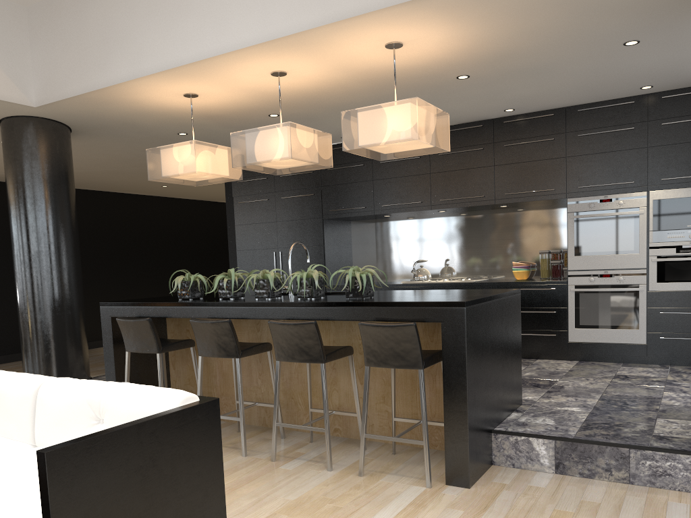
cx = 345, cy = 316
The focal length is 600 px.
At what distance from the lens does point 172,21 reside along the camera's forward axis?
4.19m

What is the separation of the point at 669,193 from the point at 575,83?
4.49ft

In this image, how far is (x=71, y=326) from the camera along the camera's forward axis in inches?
225

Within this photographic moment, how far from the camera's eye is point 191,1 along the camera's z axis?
161 inches

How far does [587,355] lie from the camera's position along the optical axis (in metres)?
5.95

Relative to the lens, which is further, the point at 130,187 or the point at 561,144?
the point at 130,187

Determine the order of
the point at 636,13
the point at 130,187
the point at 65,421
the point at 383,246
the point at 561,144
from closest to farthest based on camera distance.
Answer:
the point at 65,421 < the point at 636,13 < the point at 561,144 < the point at 383,246 < the point at 130,187

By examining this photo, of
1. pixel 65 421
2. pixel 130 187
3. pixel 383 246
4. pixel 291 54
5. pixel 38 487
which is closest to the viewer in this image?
pixel 38 487

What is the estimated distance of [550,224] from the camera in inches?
262

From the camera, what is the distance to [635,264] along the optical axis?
18.5ft

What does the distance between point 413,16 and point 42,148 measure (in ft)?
12.2

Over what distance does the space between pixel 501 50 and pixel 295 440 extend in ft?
10.4

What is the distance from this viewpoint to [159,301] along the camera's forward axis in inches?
180

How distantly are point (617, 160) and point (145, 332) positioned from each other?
4522mm

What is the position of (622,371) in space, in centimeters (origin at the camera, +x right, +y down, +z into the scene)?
(251, 50, 540)

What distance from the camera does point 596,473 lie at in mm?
3438

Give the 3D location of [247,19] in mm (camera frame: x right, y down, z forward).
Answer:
(-636, -1921, 3861)

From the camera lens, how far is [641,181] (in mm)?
5538

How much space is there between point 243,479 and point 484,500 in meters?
1.46

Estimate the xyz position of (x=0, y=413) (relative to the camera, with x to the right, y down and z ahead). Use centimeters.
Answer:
(-177, 50, 306)

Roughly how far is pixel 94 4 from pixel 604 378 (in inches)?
202

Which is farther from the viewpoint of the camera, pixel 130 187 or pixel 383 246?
pixel 130 187

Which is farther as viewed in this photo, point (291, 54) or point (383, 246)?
point (383, 246)
